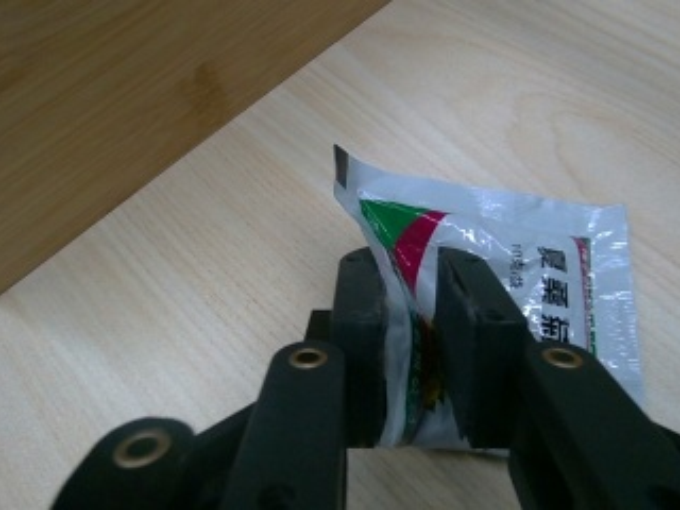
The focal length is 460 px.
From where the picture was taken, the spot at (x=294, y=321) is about 122 millimeters away.
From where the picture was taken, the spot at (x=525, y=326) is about 70 millimeters away.
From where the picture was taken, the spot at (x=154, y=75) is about 123 millimeters away.
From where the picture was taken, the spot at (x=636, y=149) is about 132 millimeters away.
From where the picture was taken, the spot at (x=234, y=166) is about 144 millimeters away.
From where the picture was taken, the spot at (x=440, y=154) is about 139 millimeters away.
